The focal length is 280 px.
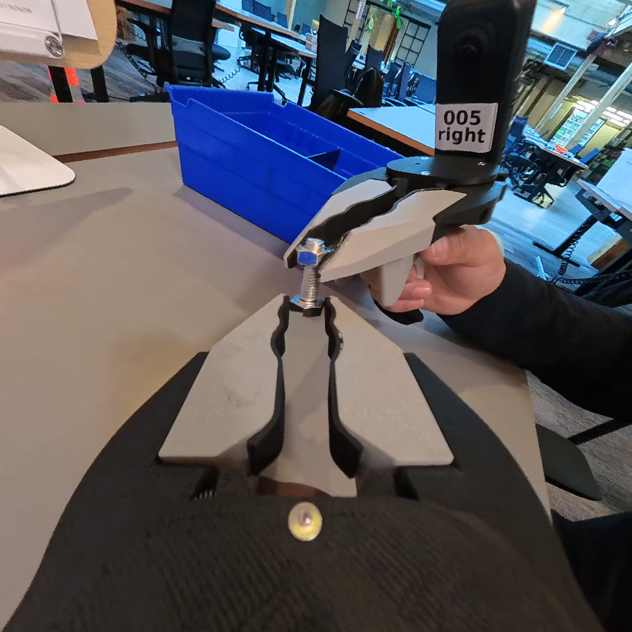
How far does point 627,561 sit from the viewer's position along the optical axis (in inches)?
10.10

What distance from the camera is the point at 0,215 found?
0.244 metres

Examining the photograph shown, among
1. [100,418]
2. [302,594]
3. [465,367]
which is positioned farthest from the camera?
[465,367]

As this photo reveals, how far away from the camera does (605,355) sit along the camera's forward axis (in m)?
0.279

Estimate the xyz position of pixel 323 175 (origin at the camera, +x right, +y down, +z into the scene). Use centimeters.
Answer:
(0.7, -13.7, 28.3)

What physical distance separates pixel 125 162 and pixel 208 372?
42.6 centimetres

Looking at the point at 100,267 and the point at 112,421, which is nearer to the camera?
the point at 112,421

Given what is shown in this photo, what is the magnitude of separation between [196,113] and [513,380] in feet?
1.450

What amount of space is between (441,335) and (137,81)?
438.9cm

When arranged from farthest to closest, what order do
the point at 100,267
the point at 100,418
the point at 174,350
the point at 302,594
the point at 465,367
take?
the point at 465,367 > the point at 100,267 > the point at 174,350 > the point at 100,418 > the point at 302,594

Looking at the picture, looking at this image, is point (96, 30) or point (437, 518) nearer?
point (437, 518)

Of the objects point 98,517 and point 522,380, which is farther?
point 522,380

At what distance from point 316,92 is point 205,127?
214.6 cm

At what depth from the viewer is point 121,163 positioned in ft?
1.215

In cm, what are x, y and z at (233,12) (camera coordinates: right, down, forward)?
(-76.7, -277.2, 266.3)

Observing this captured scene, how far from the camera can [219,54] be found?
10.608ft

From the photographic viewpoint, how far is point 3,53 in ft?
0.682

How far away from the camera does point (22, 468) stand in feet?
0.443

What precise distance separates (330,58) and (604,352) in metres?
2.472

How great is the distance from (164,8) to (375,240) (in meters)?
3.054

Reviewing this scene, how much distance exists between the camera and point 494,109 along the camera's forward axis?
0.578 ft

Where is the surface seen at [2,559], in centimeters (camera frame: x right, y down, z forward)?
(-13.3, 10.3, 11.3)

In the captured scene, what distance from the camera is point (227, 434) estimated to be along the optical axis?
0.220 ft
